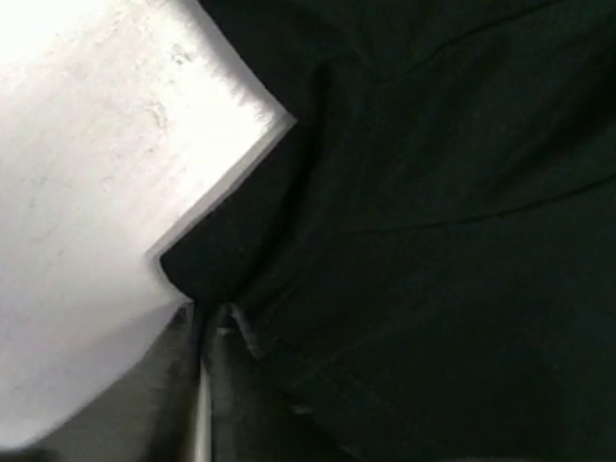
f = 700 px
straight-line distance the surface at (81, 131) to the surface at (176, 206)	2.5 cm
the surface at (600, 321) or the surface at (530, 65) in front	the surface at (530, 65)
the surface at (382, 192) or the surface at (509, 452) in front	the surface at (382, 192)
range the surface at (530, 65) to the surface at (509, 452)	9.8 cm
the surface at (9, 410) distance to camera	14.3 cm
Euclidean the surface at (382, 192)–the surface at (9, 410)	9.1 cm
